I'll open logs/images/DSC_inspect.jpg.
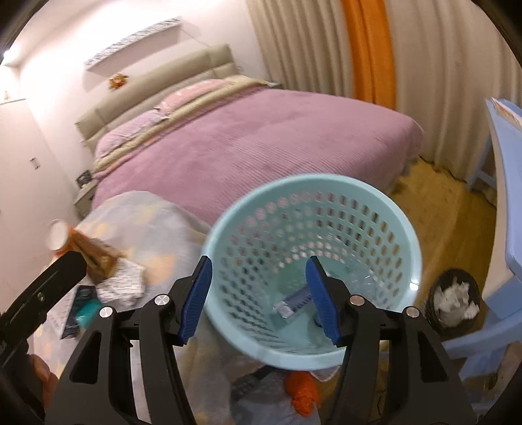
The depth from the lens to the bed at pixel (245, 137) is 89 cm.
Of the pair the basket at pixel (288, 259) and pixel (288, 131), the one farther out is pixel (288, 131).
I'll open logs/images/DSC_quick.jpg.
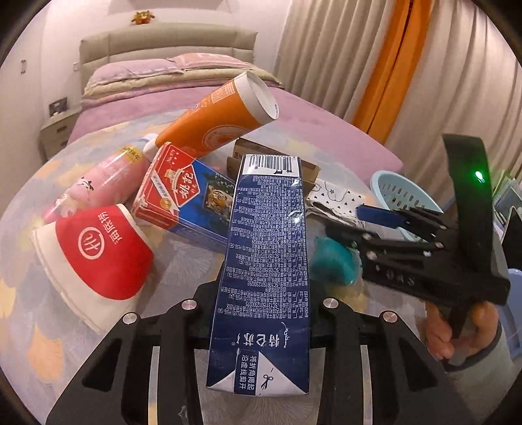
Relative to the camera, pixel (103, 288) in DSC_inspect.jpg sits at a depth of 21 cm.
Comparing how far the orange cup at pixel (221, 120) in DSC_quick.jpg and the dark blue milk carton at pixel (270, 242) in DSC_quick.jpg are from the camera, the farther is the orange cup.
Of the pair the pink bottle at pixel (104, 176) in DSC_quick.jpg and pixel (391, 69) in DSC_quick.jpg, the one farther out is pixel (391, 69) in DSC_quick.jpg.
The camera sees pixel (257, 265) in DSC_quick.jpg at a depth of 9 cm.
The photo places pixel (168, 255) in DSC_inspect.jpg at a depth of 25 cm.
